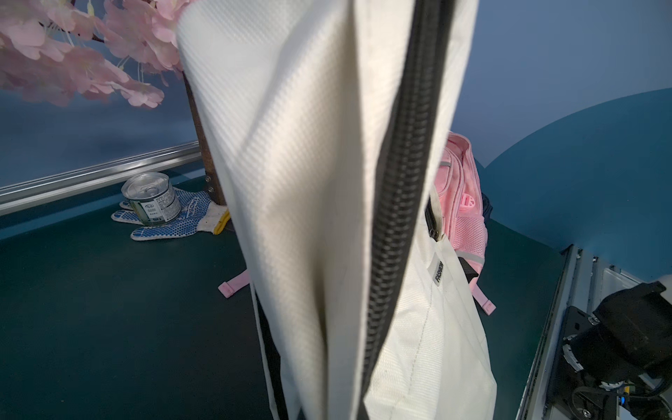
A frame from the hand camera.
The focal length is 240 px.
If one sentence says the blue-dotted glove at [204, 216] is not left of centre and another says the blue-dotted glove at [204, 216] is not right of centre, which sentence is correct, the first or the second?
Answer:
the second
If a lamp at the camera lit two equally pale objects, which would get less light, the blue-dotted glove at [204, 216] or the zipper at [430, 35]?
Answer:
the blue-dotted glove
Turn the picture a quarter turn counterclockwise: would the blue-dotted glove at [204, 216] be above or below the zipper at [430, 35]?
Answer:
below
